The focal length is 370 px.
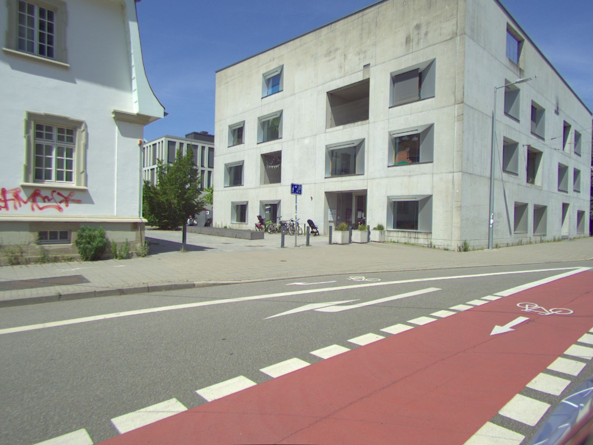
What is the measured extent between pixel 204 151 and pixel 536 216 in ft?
156

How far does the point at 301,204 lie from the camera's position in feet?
87.5

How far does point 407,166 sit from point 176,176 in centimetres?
1667

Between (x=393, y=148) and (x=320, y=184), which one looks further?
(x=320, y=184)

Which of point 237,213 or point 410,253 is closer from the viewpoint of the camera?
point 410,253

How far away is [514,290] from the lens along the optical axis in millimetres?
8245

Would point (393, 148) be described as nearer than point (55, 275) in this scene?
No

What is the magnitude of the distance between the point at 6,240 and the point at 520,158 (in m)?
26.5

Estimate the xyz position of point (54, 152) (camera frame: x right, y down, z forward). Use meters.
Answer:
(-6.72, -1.85, 9.88)

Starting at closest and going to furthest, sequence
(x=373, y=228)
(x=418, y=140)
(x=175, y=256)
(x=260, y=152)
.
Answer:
(x=175, y=256) → (x=373, y=228) → (x=418, y=140) → (x=260, y=152)

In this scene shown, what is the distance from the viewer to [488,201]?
67.5ft

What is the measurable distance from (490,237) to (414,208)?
5699mm

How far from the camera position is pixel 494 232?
2028 centimetres

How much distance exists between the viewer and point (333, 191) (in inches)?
1009

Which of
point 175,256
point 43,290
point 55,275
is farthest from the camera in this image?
point 175,256

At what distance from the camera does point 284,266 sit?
11187 mm

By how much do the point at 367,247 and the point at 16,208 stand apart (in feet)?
43.7

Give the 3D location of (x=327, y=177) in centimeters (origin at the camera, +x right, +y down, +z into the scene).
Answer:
(203, -291, 2487)

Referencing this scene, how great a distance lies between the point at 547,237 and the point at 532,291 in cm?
2400

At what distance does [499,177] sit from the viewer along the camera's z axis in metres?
21.6

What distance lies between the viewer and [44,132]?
9.97 metres

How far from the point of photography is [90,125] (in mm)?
10356

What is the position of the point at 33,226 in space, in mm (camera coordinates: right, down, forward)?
(-6942, 86, 9368)
